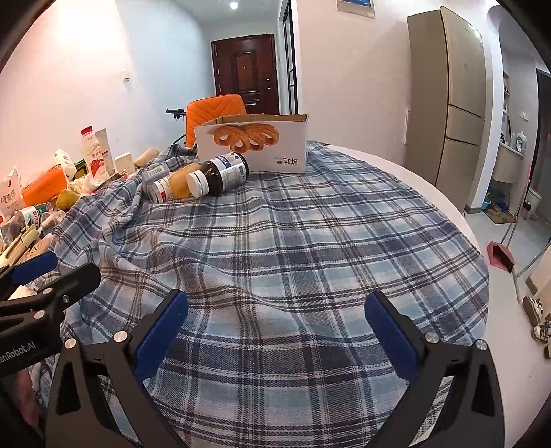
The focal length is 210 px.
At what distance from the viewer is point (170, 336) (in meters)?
0.080

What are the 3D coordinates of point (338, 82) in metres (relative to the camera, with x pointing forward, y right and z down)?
(1.247, 0.470, -1.099)

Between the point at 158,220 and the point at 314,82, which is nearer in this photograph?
the point at 158,220

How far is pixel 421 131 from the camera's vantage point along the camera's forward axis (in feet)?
4.090

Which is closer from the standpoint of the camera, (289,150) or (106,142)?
(289,150)

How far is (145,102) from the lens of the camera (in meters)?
1.240

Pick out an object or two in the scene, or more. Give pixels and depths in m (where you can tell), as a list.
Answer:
- white bottle (160,189): 0.285 m
- small grey box (155,172): 0.287 m
- white cap (197,184): 0.267 m
- fridge (458,103)

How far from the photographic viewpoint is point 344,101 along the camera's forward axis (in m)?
1.337

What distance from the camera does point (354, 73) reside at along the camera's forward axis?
1.190 m

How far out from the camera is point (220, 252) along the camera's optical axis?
0.666 ft

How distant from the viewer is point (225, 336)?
130mm

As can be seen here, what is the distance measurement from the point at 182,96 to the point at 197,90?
2.073 feet

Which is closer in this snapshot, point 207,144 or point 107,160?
point 207,144

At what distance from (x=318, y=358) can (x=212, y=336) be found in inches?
2.81

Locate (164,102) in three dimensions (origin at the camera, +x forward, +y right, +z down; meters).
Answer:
(1.558, -1.058, -1.229)

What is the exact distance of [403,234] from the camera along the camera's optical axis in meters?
0.208

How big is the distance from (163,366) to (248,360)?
0.059m

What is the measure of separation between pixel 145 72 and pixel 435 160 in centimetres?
238.3
